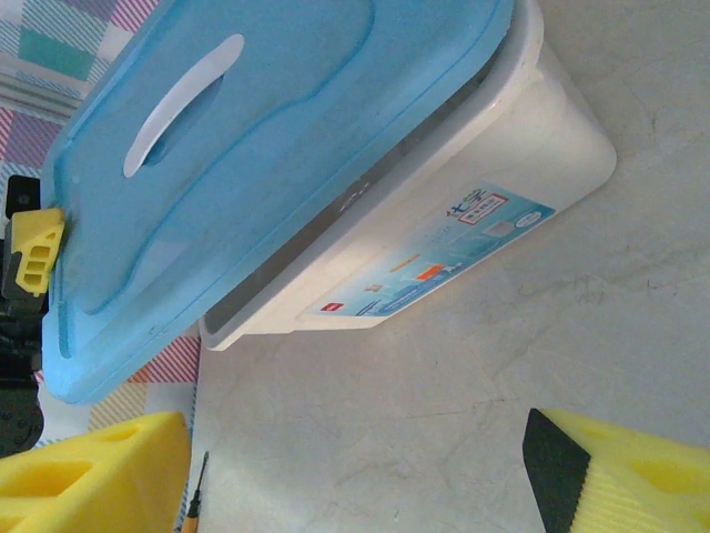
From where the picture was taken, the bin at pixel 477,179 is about 9.4 inches away.
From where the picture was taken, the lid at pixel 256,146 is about 8.1 inches away.
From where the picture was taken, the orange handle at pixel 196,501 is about 28.2 inches away.
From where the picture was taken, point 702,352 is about 9.6 inches away.
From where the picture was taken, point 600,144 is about 10.5 inches away.
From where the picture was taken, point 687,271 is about 10.0 inches away.
